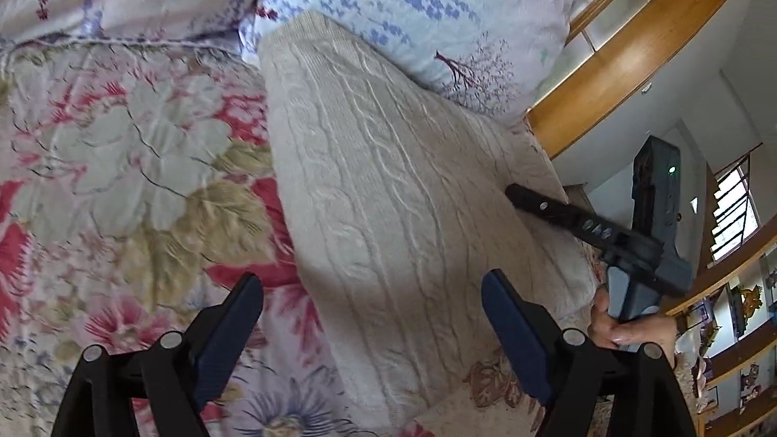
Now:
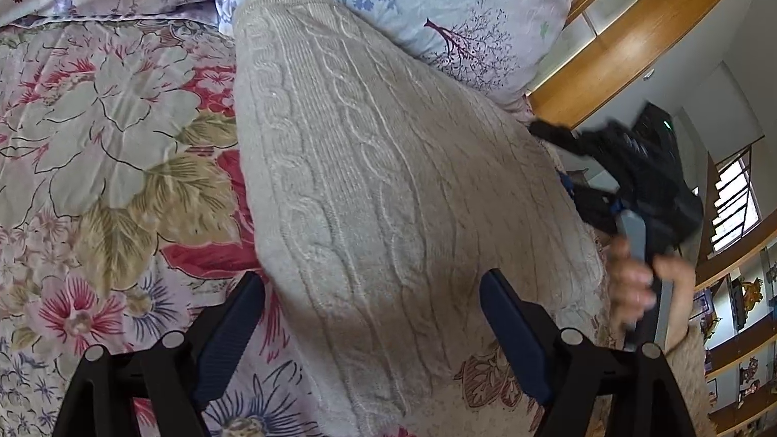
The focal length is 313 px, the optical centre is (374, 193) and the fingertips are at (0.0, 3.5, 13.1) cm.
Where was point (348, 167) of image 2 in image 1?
[382, 200]
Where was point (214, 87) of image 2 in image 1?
[243, 116]
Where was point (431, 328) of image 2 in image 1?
[449, 333]
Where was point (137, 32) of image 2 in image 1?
[164, 58]
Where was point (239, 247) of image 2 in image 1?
[276, 266]
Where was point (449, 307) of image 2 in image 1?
[463, 316]
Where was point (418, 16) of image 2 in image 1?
[429, 49]
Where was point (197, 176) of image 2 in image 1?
[234, 202]
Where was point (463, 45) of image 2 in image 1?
[469, 75]
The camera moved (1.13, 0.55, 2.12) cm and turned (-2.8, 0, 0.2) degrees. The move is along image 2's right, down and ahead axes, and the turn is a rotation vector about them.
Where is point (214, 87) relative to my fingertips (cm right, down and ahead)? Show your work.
In image 1: (243, 116)
Lens distortion: too large to triangulate
Depth by eye ≈ 16.3 cm
Right of the camera ≈ -9.7 cm
Down from the camera ≈ -6.4 cm
From the fingertips = (right, down, depth) - fingertips = (-9.7, -6.4, 16.3) - (0.0, 3.5, 13.1) = (-9.7, -9.9, 3.2) cm
Between the fingers? no
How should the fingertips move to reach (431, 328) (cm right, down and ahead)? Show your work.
In image 1: (449, 333)
Lens distortion: too large to triangulate
Depth by eye ≈ 11.5 cm
Right of the camera ≈ 2.3 cm
Down from the camera ≈ 5.4 cm
From the fingertips = (right, down, depth) - fingertips = (2.3, 5.4, 11.5) - (0.0, 3.5, 13.1) = (2.3, 1.9, -1.6) cm
Between the fingers? maybe
